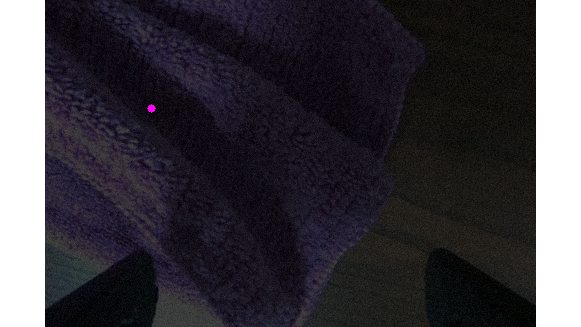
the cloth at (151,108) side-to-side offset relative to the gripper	Left: 3.9 centimeters
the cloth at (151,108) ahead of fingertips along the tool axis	3.0 centimeters
